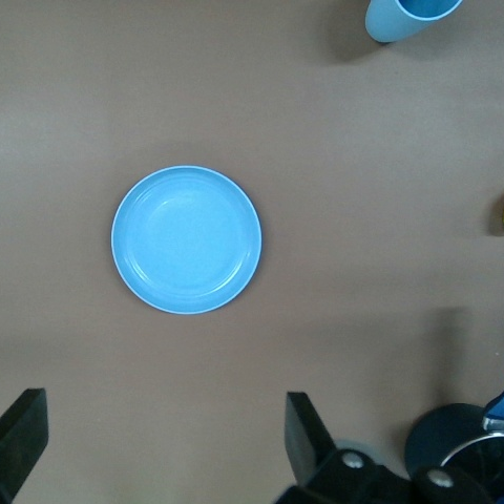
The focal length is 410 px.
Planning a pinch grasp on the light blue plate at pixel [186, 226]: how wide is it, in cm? The physical width of the light blue plate at pixel [186, 226] comes out to 20.0 centimeters.
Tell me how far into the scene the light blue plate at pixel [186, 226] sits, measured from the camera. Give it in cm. The camera is separated from the light blue plate at pixel [186, 226] by 55.4 centimeters.
